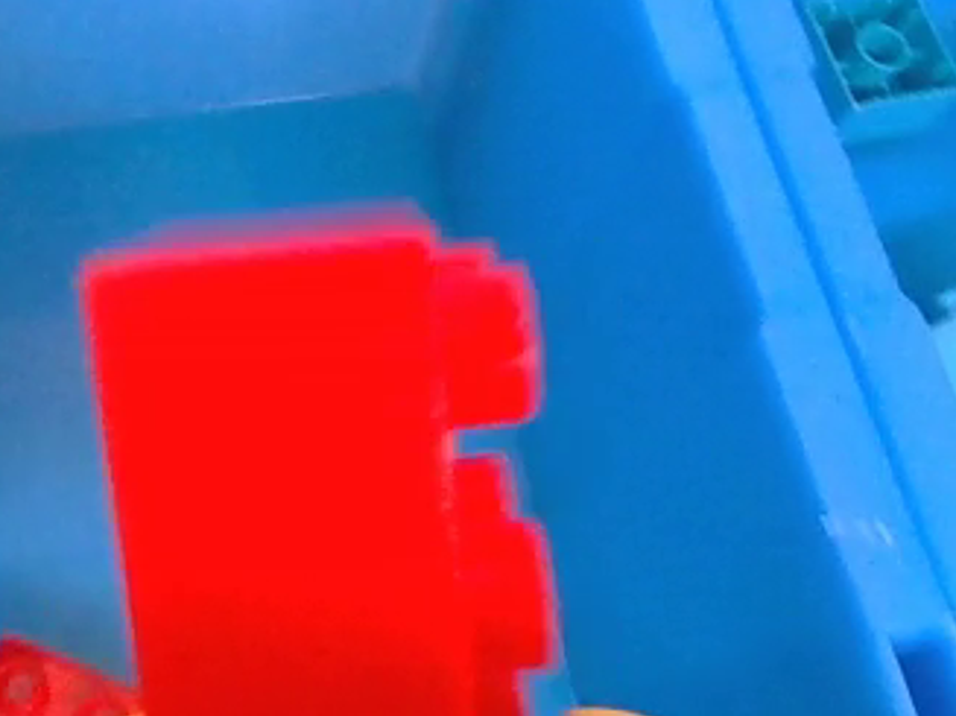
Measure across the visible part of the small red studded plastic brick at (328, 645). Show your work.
Real size ≈ 2.6 cm
Endpoints: (139, 666), (549, 621)
Size in pixels = sqrt((549 - 139)^2 + (666 - 621)^2) = 412 px
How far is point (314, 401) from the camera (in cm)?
6.3
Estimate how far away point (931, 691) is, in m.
0.130
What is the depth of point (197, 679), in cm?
6.6
